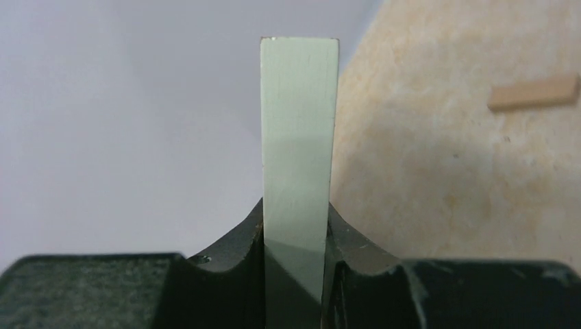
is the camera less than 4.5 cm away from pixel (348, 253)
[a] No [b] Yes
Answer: [a]
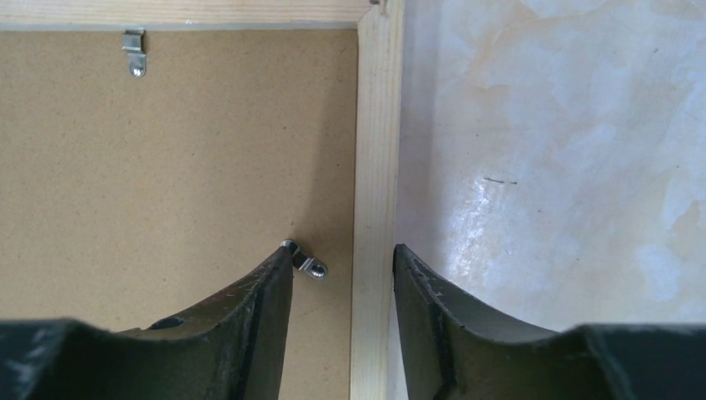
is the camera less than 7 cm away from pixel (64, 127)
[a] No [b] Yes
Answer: [a]
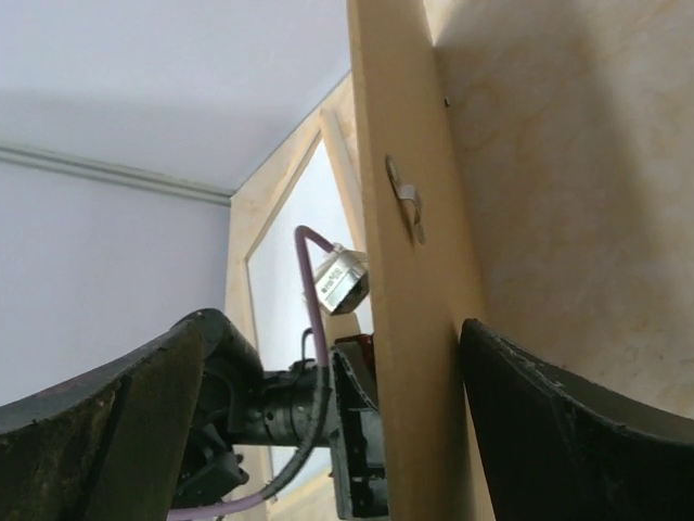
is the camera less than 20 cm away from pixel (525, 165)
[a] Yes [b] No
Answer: [b]
